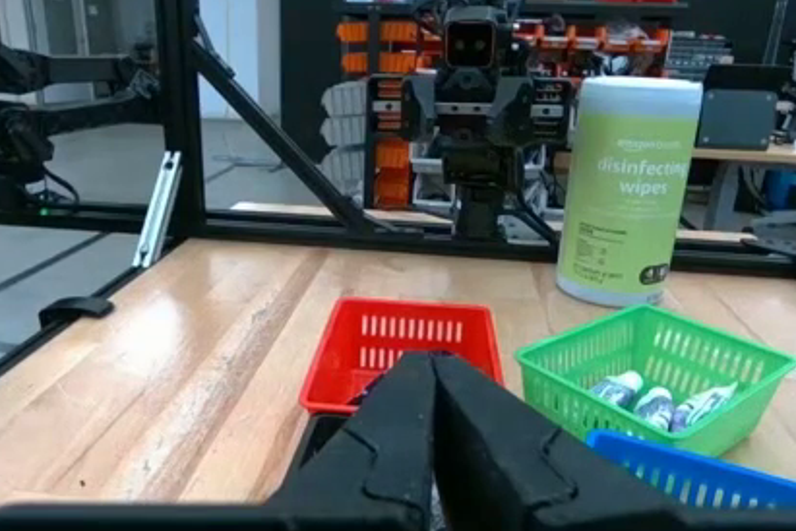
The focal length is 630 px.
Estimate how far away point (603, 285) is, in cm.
61.6
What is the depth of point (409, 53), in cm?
282.8
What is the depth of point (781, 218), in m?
3.411
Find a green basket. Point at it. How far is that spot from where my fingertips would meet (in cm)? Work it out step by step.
Where the fingertips would meet: at (424, 380), depth ≈ 10.9 cm
Green basket: at (692, 359), depth ≈ 45.9 cm
Ahead = object depth − fingertip depth = 45.9 − 10.9 = 35.0 cm
Right of the fingertips ≈ 23.1 cm
Down from the fingertips ≈ 4.5 cm
Total distance = √(ahead² + right² + down²) = √(35.0² + 23.1² + 4.5²) = 42.2 cm
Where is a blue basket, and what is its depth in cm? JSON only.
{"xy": [700, 479], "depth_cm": 29.7}
